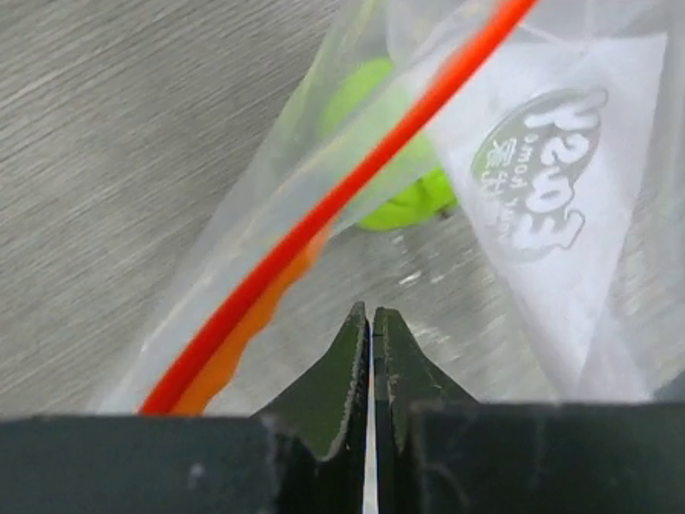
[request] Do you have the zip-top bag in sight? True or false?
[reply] True.
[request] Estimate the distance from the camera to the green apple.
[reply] Roughly 267 mm.
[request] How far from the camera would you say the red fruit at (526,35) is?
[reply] I can't answer that: there isn't a red fruit in the photo.
